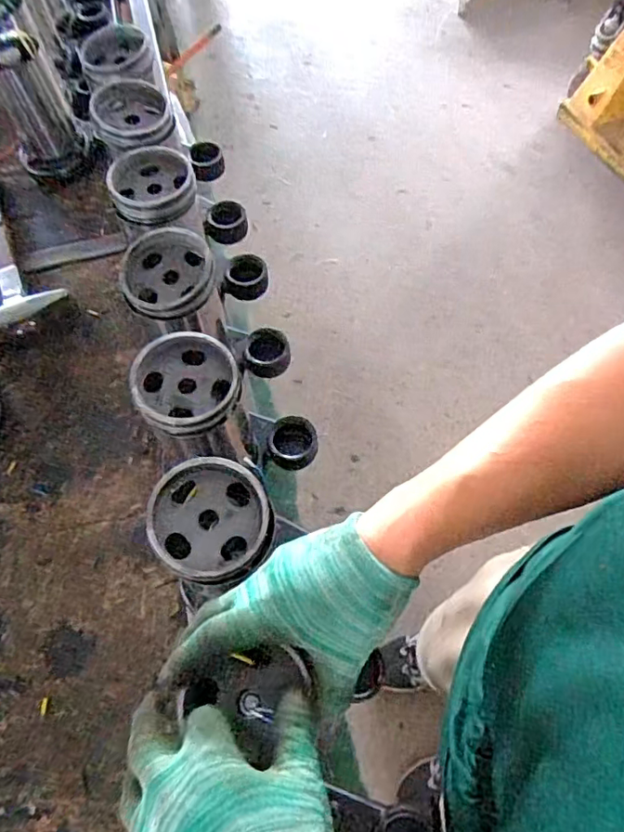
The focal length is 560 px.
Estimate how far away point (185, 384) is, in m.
0.463
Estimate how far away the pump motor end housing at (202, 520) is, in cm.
42.4
